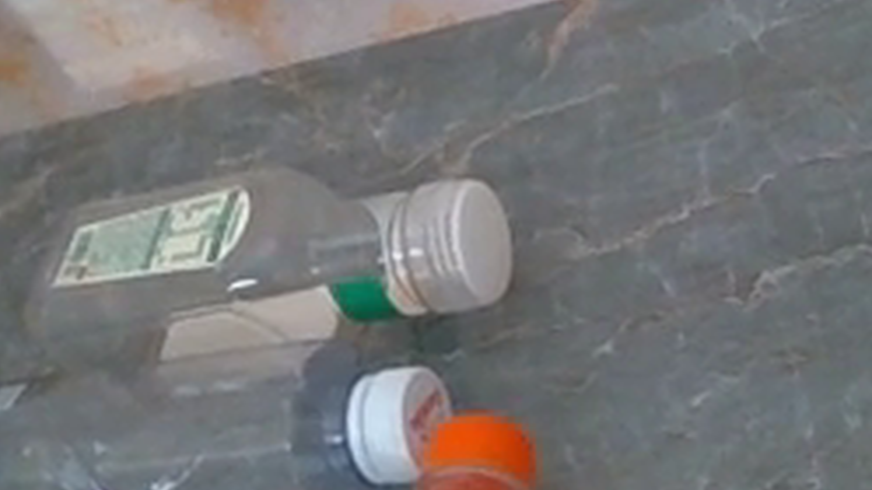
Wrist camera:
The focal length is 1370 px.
From the camera's view, which side of the bottle at [257, 442] should I push, left or right, to slide it away from the white cap at [397, 407]?
a. left
b. right
b
An arrow in the image starts at the bottle at [257, 442] and ends at the white cap at [397, 407]. Ignoring vertical movement, which way does it point, left or right?
a. left
b. right
b
